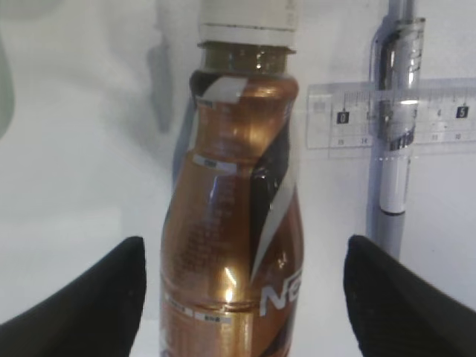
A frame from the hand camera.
1. A crop window is centered on the ruler at (344, 117). To re-center it on the bottle at (232, 259), which way should it slide, left or right?
left
2. If you widened the canvas to add room next to the ruler at (344, 117) on the side away from the bottle at (232, 259), which edge would you extend, left or right?
right
